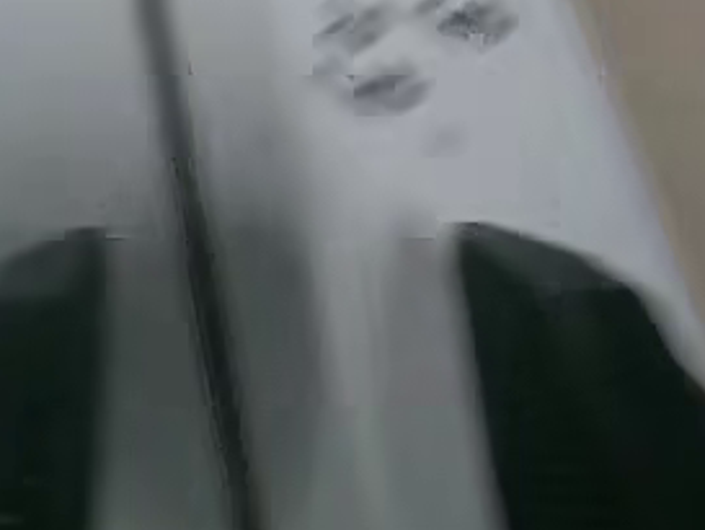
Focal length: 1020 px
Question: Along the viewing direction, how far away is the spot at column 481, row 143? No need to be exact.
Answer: ~5 inches

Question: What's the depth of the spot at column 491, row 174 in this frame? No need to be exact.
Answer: ~5 inches

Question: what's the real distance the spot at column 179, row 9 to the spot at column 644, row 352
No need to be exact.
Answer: ~3 inches

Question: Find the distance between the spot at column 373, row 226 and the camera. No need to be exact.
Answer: ~5 inches

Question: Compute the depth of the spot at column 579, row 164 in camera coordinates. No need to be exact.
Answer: ~5 inches

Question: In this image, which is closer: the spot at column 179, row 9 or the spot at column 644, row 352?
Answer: The spot at column 644, row 352

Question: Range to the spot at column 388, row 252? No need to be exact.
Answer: ~5 inches

